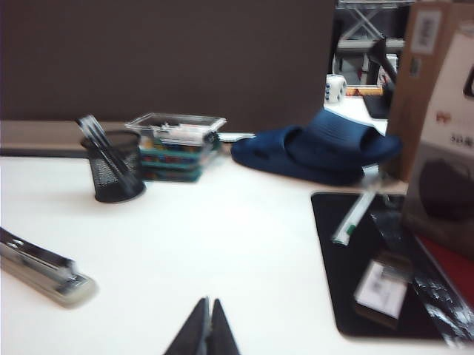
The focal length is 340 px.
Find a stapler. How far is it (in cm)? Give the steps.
Position in the image: (49, 273)
Edges: (31, 285), (52, 252)
Size in the image = √((52 − 31)² + (285 − 252)²) = 39 px
True size ≈ 4.2 cm
Distance from the camera = focal length × true size / size in the image = 340 × 4.2 / 39 = 36.6 cm
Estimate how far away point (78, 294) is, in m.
0.356
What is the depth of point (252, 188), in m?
0.589
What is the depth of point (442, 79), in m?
0.380
